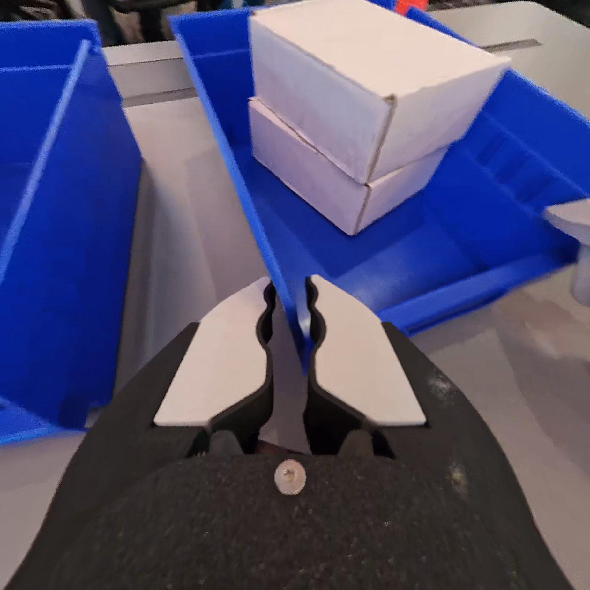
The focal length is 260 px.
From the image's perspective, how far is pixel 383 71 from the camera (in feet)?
0.509

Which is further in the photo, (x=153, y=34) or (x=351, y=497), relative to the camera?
(x=153, y=34)

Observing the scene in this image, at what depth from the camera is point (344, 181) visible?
200 mm

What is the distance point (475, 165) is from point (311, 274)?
0.163 meters

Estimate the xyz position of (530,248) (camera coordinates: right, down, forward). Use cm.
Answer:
(17.7, -3.4, 19.4)

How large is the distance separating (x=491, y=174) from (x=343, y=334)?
0.697 feet

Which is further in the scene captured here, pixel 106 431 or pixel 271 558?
pixel 106 431

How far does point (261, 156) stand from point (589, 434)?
346 mm

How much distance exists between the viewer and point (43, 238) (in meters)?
0.123

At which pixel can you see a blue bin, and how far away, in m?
(402, 257), 0.231 m

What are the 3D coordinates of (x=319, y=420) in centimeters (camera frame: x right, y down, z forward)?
(0.7, 3.6, 7.3)

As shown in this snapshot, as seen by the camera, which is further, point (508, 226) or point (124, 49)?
point (124, 49)

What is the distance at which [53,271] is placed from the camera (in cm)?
12.7

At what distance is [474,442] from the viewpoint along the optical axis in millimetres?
58

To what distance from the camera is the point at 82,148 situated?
16.6 centimetres

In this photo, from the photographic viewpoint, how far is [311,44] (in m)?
0.173

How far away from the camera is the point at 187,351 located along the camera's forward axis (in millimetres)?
81

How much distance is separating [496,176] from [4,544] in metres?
0.393
